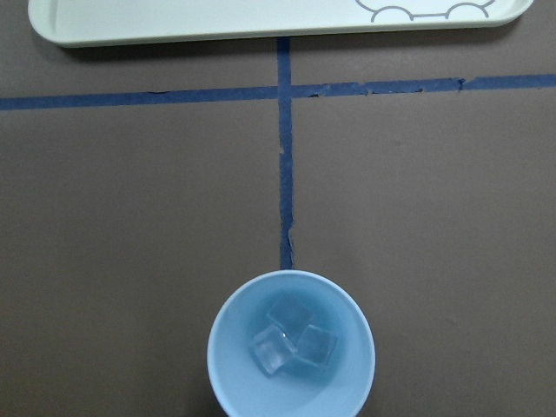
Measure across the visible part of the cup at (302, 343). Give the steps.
Physical size ~ 7.7 cm
Edge pixels: (208, 343), (373, 343)
Apparent size = 373 - 208 = 165 px
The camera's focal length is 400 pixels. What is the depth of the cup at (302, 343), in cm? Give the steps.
Distance = focal length * physical size / apparent size = 400 * 7.7 / 165 = 18.7 cm
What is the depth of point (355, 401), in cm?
18.2
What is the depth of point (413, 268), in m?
0.27
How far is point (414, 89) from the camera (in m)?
0.29
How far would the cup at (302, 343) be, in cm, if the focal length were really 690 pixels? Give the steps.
Distance = focal length * physical size / apparent size = 690 * 7.7 / 165 = 32.2 cm
